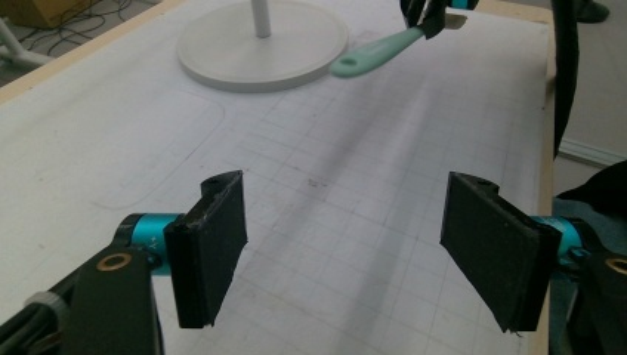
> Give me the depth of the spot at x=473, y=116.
30.6cm
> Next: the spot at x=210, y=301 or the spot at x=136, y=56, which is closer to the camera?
The spot at x=210, y=301
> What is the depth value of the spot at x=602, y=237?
29.8cm
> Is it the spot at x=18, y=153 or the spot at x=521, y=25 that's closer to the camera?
The spot at x=18, y=153
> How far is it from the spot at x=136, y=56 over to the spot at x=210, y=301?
40.5cm
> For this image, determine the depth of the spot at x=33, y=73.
37.2cm
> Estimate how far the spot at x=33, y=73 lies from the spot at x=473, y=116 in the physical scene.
48.9cm
